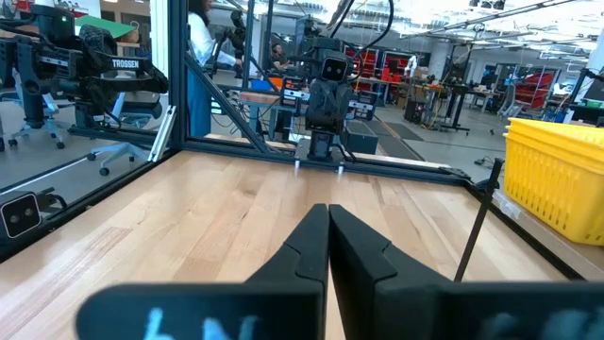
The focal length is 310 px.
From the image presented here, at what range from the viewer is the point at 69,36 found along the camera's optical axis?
27.04 inches

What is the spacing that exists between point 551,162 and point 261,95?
1.804 meters

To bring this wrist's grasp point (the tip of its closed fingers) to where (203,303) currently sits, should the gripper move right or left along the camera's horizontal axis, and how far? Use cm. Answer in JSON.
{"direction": "left", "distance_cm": 2.1}

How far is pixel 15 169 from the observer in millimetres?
2313

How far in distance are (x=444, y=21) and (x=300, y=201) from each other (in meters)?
5.206

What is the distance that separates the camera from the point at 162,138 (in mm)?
691

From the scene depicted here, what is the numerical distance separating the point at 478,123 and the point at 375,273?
5901mm

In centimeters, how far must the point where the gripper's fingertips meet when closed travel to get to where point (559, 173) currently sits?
22.0

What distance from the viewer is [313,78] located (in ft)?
2.052

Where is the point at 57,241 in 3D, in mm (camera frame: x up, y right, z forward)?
(-90, -305, 379)

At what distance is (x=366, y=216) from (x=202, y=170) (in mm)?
353

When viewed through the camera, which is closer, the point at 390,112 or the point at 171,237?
the point at 171,237

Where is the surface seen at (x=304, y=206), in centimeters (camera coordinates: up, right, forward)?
(-6.6, 0.7, 55.0)

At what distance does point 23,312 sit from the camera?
28.0 cm

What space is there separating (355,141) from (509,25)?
13.203 ft

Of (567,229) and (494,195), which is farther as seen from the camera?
(494,195)

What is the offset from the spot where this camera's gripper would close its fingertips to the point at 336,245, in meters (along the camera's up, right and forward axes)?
(-0.004, 0.000, -0.018)

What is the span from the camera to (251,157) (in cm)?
76.6

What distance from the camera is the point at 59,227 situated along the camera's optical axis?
42.2cm

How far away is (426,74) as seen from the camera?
492.9 centimetres

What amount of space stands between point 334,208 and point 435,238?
1.504ft

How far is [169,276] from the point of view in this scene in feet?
1.130

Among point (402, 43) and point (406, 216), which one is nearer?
point (406, 216)

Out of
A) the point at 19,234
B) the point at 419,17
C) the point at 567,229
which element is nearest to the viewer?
the point at 567,229

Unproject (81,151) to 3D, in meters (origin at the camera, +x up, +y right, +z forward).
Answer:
(0.166, -2.000, 2.773)

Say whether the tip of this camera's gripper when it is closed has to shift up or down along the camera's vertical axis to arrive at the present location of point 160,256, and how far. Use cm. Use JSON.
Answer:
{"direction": "down", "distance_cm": 8.8}

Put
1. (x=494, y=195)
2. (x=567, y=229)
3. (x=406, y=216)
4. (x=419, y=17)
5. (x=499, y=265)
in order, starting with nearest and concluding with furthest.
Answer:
(x=567, y=229) < (x=494, y=195) < (x=499, y=265) < (x=406, y=216) < (x=419, y=17)
